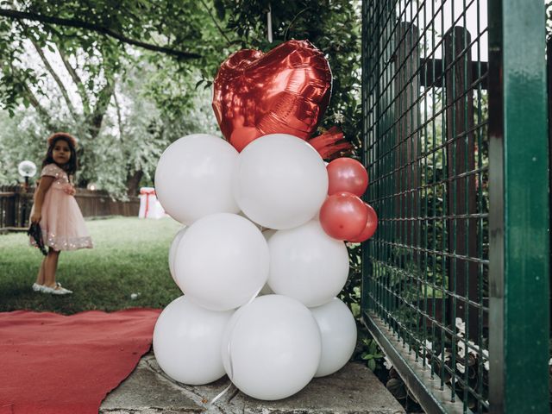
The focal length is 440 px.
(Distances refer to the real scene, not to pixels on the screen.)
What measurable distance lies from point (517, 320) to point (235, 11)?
2468 millimetres

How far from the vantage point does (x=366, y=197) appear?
2445 millimetres

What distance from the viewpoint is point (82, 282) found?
16.9 ft

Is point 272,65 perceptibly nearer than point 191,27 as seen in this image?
Yes

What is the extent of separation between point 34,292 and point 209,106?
1028cm

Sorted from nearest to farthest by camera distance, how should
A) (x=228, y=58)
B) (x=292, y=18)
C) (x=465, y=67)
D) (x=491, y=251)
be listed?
1. (x=491, y=251)
2. (x=465, y=67)
3. (x=228, y=58)
4. (x=292, y=18)

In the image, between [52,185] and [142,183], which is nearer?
[52,185]

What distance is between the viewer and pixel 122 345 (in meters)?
2.39

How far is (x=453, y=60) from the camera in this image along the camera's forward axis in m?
1.28

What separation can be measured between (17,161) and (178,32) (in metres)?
12.5

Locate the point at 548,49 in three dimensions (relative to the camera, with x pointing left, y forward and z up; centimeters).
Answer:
(-117, 191, 68)

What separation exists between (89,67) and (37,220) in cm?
256

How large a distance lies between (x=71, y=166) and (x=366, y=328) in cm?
382

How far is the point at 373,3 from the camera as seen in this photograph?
2.37m

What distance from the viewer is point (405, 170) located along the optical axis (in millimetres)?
1866

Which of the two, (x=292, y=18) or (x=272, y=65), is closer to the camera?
(x=272, y=65)

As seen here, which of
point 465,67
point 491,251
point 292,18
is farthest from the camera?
point 292,18

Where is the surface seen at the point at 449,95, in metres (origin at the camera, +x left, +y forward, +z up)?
(-0.90, 2.31, 0.58)

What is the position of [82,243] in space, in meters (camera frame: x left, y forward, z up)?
(2.11, 4.85, -0.40)

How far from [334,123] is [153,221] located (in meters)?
14.3

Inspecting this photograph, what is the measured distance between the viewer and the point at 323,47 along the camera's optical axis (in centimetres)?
257

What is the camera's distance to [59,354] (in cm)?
224

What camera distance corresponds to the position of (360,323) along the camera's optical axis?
2510mm
